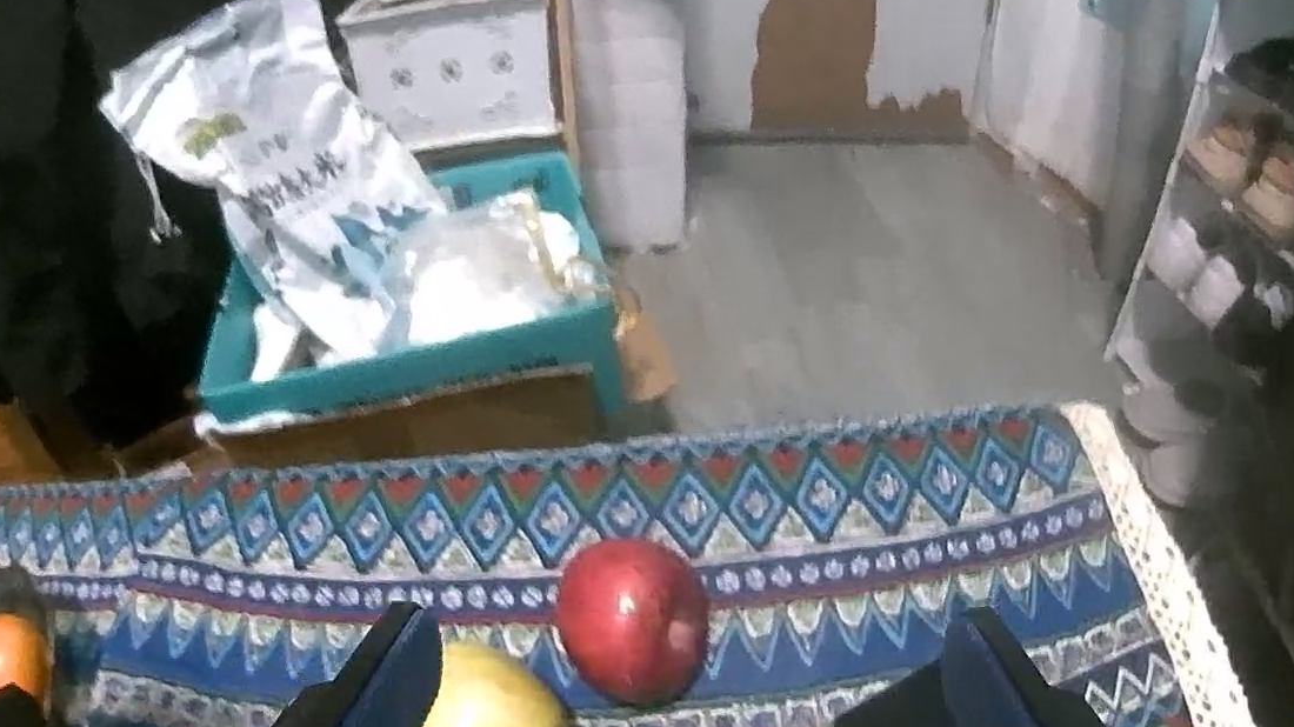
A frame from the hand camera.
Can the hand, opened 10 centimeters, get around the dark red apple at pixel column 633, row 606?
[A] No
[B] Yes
B
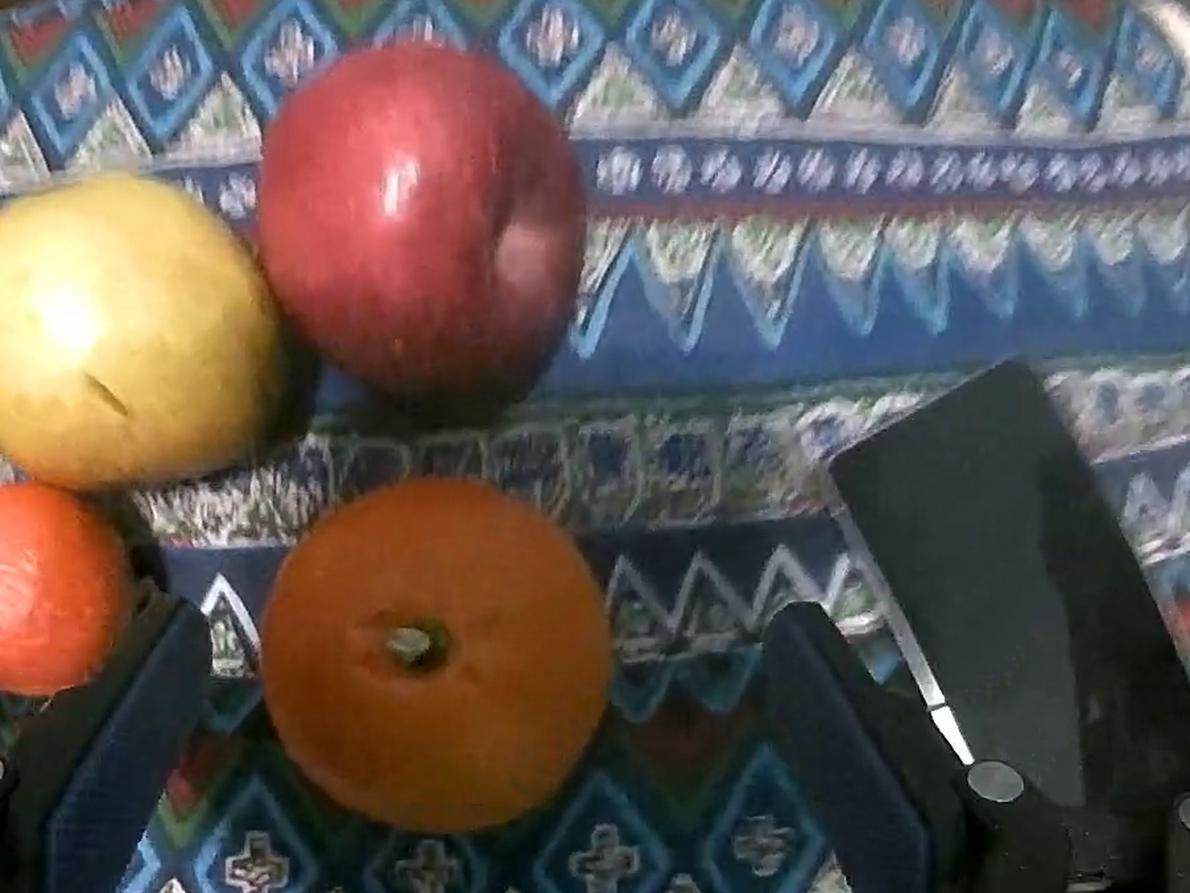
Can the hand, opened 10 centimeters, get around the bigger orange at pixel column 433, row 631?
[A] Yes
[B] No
A
